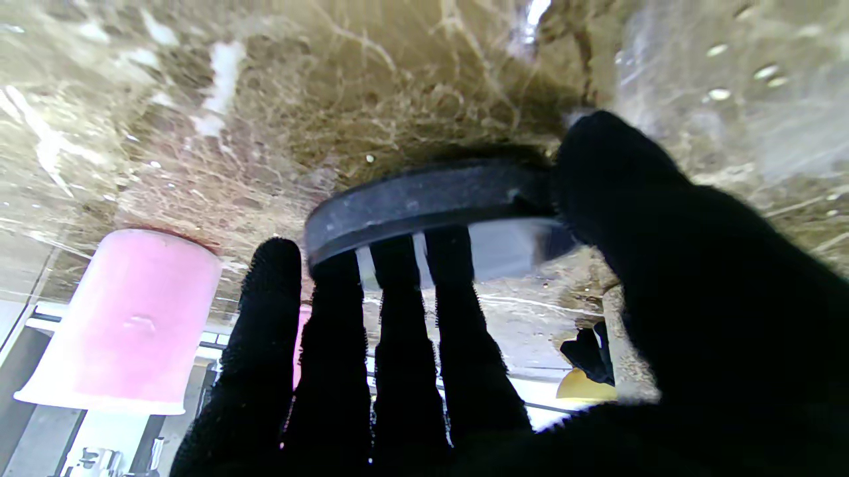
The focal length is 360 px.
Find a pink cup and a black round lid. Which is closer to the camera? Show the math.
Pink cup: pixel (119, 318), depth ≈ 15.5 cm
Black round lid: pixel (425, 198), depth ≈ 8.3 cm
Comparison: 8.3 < 15.5
Answer: black round lid
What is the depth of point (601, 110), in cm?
8.8
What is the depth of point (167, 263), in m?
0.172
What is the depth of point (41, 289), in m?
0.342
